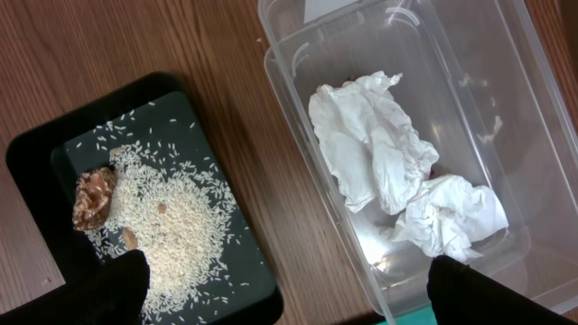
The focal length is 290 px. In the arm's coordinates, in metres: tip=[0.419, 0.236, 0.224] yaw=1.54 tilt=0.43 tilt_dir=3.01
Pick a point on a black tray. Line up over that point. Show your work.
Black tray: pixel (47, 162)
Where the gripper would land: (279, 189)
Offset right in the image ≈ -0.247 m
Offset up in the image ≈ 0.026 m
Image right, in the arm's axes = (cos(yaw), sin(yaw)) = (cos(1.54), sin(1.54)) = (0.031, 1.000)
Image up, in the arm's axes = (-sin(yaw), cos(yaw)) = (-1.000, 0.031)
Move = offset right · image right + offset up · image up = -0.247 · (0.031, 1.000) + 0.026 · (-1.000, 0.031) = (-0.034, -0.246) m
New position = tip + move = (0.419, 0.236) + (-0.034, -0.246) = (0.385, -0.010) m
Length of the move = √((-0.034)² + (-0.246)²) = 0.248 m
Lined up already (within 0.02 m)? 0.248 ≥ 0.02, so no
